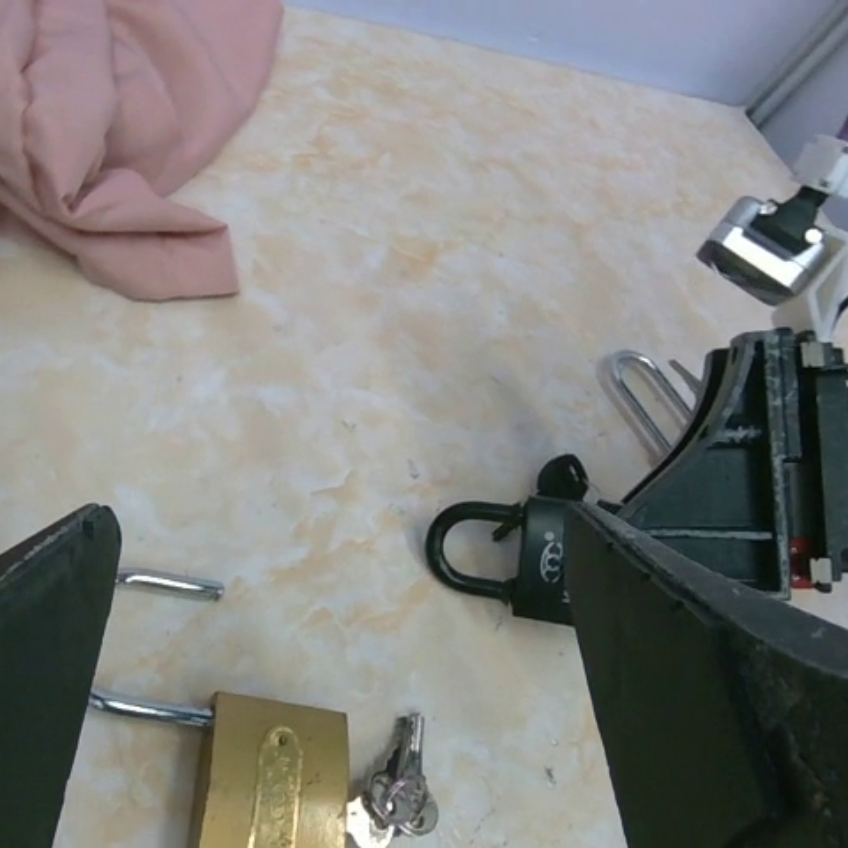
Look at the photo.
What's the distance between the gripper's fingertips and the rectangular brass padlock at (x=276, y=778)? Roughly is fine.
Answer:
roughly 15 cm
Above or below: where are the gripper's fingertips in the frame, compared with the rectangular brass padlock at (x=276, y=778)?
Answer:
above
